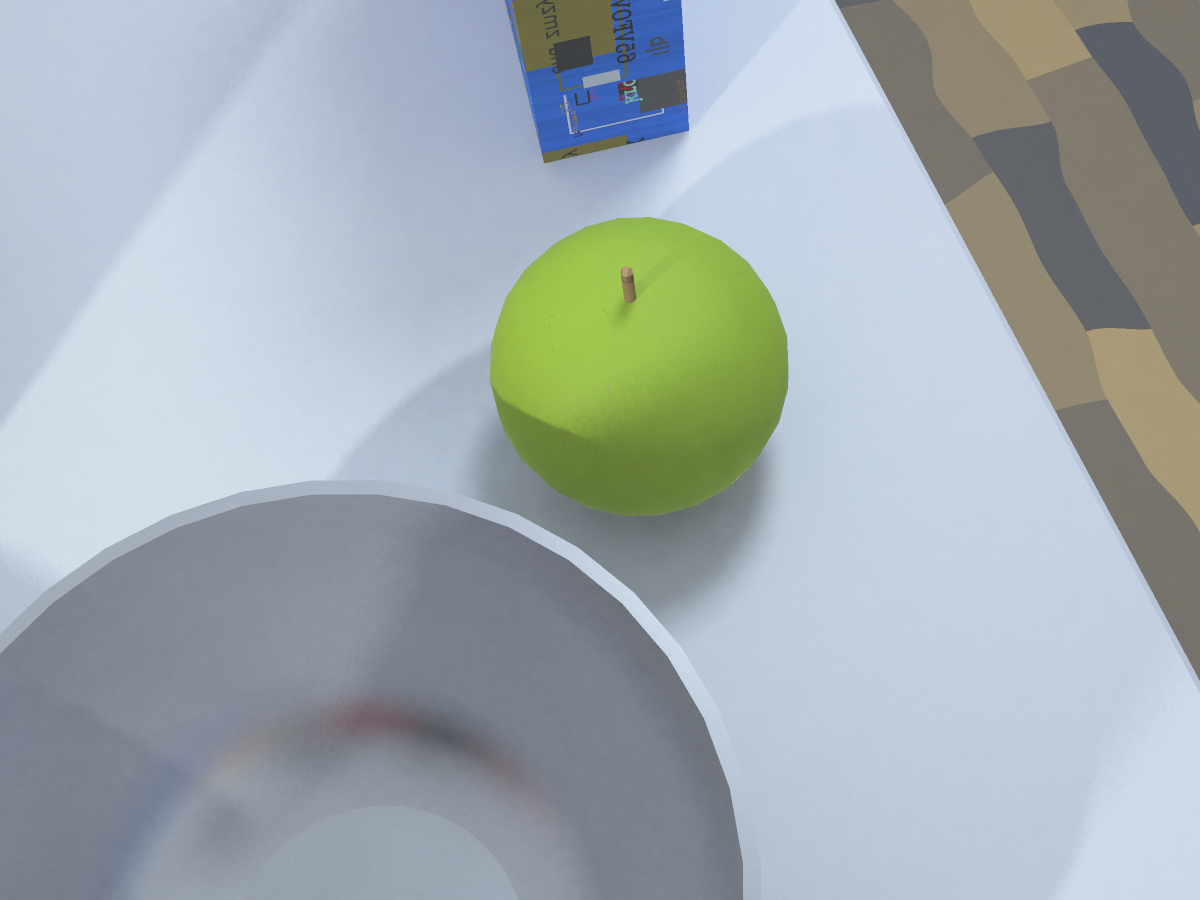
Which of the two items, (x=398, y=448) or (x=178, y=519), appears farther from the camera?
(x=398, y=448)

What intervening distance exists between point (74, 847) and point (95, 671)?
3.7 cm

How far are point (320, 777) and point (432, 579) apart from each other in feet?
0.18

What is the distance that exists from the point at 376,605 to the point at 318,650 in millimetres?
17

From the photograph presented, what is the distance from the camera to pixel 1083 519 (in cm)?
39.3

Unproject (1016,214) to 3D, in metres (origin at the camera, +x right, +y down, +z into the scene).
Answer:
(0.294, -0.166, 1.244)

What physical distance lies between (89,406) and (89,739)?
102 mm

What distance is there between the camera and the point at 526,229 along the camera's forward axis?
1.436 ft

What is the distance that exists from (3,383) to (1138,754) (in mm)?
278

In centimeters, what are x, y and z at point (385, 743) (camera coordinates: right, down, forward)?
(-4.6, 6.3, 37.6)

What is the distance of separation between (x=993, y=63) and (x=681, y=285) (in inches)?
39.85

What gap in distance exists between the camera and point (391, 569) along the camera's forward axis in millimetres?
356

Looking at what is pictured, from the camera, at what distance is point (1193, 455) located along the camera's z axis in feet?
3.79

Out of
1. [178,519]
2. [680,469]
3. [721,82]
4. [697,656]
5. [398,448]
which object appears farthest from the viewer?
[721,82]

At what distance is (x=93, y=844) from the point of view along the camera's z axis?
0.36 metres

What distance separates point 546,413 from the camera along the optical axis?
36.1 cm

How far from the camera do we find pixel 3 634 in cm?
32.9

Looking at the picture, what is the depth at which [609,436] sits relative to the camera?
357mm

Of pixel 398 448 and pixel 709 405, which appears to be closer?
pixel 709 405

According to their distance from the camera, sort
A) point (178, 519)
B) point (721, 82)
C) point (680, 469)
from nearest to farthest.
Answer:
point (178, 519)
point (680, 469)
point (721, 82)

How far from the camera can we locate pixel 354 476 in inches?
16.23

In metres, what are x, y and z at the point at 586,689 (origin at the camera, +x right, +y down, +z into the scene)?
(-0.003, 0.048, 0.352)
